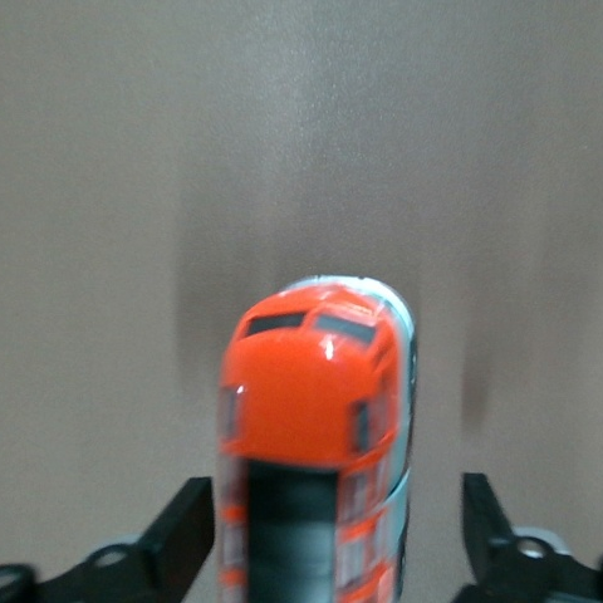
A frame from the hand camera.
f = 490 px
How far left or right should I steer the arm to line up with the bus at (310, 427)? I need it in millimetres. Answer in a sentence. With respect to the gripper tips, the lateral displacement of the bus at (310, 427) is 4 mm left.
